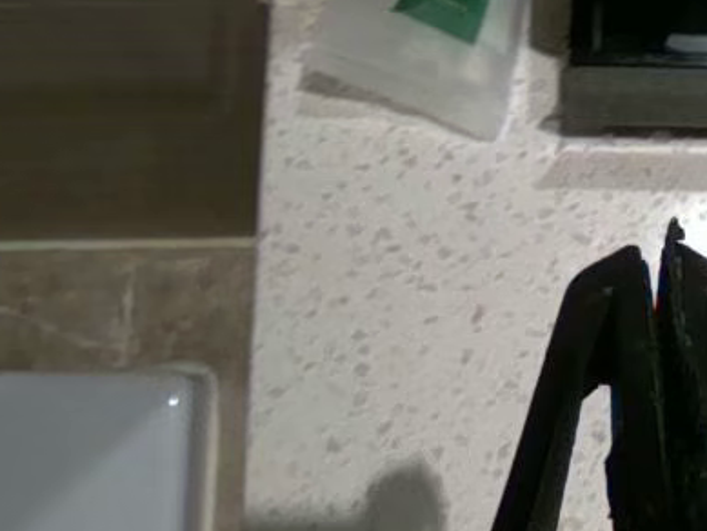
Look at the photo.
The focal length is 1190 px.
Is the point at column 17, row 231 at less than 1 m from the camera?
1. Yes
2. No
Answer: 1
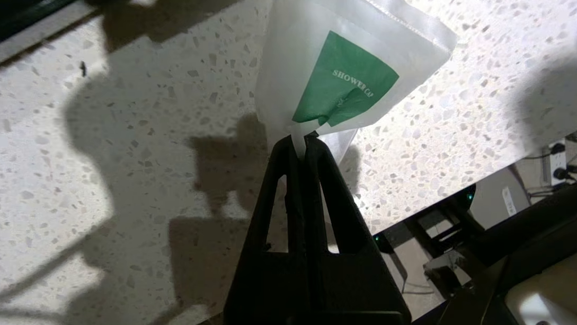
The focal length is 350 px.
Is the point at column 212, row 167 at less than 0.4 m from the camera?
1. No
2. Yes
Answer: 2
